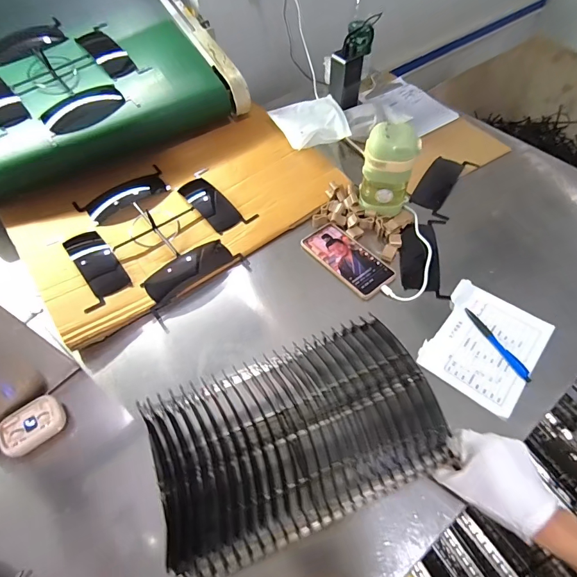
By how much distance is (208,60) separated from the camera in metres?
0.79

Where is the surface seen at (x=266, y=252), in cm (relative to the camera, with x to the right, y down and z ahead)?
(-4.0, -6.4, 66.1)

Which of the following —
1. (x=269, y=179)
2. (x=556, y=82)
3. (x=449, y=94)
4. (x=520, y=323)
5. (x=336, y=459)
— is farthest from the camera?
(x=449, y=94)

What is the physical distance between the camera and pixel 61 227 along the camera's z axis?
667mm

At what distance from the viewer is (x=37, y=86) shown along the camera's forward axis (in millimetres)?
718

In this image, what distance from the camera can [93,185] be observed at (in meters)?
0.72

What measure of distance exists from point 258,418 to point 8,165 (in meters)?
0.61

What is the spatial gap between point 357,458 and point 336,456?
0.084 feet

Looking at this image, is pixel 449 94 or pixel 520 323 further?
pixel 449 94

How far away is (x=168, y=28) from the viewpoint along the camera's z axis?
0.82 meters

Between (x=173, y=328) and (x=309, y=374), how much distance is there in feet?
0.76

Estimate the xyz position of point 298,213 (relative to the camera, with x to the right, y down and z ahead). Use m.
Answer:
(0.019, -0.142, 0.698)

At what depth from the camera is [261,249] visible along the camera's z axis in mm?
665

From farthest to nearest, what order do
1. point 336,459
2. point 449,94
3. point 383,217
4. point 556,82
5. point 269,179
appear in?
point 449,94
point 556,82
point 269,179
point 383,217
point 336,459

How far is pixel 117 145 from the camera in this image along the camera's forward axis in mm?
733

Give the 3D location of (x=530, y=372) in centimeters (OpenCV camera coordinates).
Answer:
(32.8, 11.3, 50.1)

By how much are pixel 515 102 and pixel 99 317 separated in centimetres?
201.0

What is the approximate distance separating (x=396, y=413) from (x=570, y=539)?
19.3cm

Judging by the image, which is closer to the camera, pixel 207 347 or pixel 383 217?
pixel 207 347

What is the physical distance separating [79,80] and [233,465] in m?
0.78

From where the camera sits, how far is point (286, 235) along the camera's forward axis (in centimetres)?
68.1

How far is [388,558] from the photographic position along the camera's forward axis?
415mm

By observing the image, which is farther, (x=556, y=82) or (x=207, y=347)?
(x=556, y=82)
